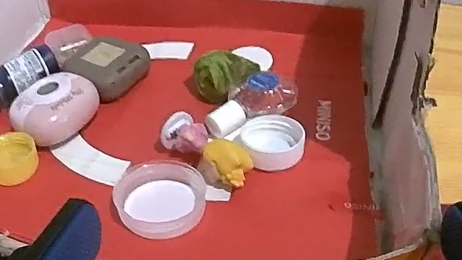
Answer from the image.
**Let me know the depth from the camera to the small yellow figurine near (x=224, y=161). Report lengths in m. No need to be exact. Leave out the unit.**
0.18

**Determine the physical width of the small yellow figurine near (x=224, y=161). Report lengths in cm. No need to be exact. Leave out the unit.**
2

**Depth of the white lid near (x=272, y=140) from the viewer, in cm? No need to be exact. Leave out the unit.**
21

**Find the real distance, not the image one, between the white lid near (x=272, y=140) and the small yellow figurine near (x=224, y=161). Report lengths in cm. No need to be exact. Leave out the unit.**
3

